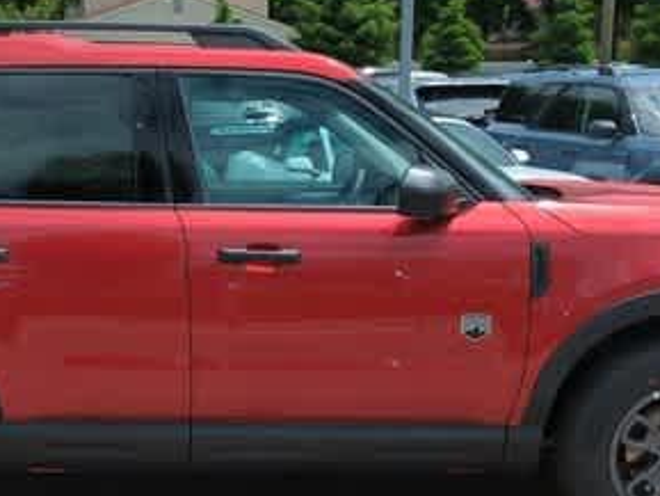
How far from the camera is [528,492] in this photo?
19.6ft

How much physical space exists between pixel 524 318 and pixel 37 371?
5.69 feet

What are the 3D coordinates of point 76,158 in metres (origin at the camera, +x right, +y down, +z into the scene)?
(-0.92, -0.33, 4.84)

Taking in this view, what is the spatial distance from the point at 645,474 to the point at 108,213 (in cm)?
217

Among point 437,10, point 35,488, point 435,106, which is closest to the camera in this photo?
point 35,488

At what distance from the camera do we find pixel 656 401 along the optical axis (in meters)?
5.00

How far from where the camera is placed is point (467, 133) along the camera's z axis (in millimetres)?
10059

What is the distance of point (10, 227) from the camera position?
4685 mm

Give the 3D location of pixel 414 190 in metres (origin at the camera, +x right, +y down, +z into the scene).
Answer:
(0.28, -0.19, 4.66)

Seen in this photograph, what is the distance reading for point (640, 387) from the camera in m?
4.92

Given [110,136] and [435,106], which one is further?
[435,106]

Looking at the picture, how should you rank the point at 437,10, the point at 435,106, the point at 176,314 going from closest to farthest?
1. the point at 176,314
2. the point at 435,106
3. the point at 437,10

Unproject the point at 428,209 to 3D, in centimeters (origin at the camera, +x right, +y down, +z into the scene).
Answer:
(33, -13, 469)

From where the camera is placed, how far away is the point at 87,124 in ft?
16.0

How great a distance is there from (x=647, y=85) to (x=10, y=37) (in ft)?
26.0

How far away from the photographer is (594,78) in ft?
40.5

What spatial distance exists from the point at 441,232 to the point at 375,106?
53 centimetres

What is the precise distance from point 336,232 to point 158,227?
2.06 feet

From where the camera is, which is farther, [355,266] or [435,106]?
[435,106]

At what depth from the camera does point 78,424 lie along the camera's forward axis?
4.78m

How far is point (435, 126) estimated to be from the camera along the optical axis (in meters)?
5.10

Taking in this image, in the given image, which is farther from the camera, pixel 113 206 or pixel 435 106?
pixel 435 106

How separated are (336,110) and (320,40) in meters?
38.1
